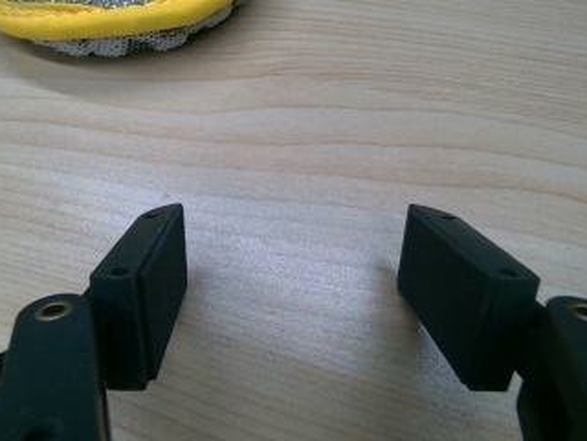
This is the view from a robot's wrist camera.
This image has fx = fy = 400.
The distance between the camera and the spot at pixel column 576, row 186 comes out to thirteen centimetres.
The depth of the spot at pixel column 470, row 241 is eight centimetres.
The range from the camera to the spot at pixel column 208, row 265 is eleven centimetres.
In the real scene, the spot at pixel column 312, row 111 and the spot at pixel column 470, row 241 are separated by eight centimetres, point to point.
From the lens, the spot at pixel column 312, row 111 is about fourteen centimetres away.
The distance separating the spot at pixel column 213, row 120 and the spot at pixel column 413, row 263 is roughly eight centimetres.
